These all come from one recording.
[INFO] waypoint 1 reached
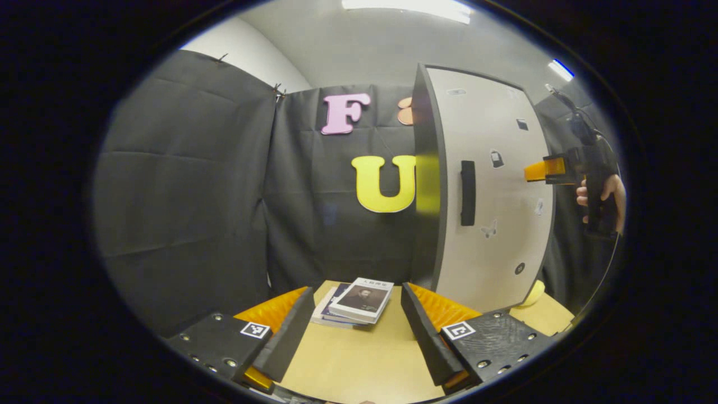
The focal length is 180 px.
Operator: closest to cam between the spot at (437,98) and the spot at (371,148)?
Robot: spot at (437,98)
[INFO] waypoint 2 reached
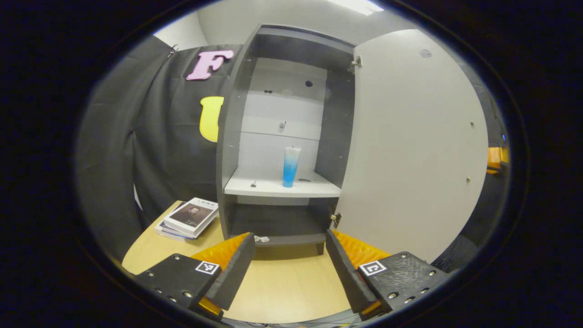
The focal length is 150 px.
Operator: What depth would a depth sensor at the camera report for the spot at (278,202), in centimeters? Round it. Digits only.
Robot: 71
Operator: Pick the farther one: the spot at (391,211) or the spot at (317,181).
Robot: spot at (317,181)
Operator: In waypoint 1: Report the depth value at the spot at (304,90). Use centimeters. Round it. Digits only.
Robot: 102
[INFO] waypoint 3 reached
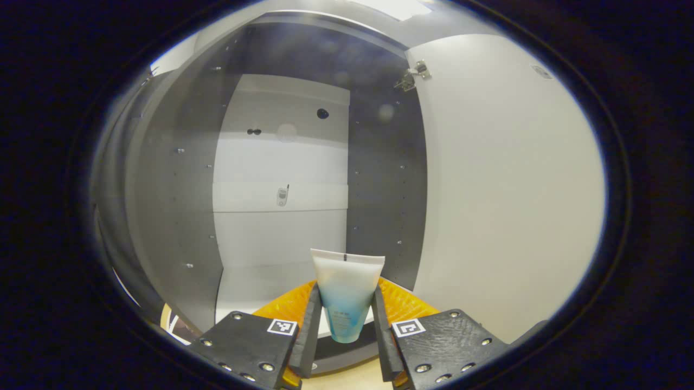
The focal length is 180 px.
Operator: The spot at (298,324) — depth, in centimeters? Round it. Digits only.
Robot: 7
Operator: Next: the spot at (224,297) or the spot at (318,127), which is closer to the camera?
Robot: spot at (224,297)
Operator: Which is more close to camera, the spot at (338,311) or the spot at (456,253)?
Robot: spot at (338,311)
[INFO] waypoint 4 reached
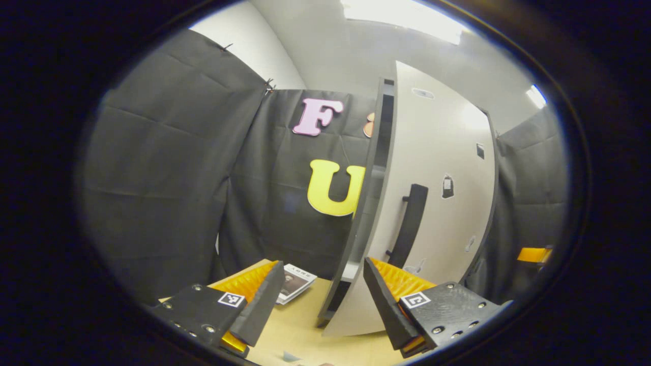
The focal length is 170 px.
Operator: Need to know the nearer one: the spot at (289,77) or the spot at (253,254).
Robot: spot at (253,254)
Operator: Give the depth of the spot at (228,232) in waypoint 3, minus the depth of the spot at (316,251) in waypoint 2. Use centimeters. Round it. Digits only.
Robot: -20
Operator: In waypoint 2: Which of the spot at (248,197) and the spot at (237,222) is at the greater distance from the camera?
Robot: spot at (248,197)
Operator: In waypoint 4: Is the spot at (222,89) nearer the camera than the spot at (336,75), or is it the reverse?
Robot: spot at (222,89)
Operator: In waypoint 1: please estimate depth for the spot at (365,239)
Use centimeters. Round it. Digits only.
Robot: 92
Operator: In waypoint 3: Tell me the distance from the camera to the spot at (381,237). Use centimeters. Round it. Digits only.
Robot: 40
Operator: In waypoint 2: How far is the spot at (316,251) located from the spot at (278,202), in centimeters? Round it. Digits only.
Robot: 33
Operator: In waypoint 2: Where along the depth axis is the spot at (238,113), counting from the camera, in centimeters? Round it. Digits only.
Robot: 47
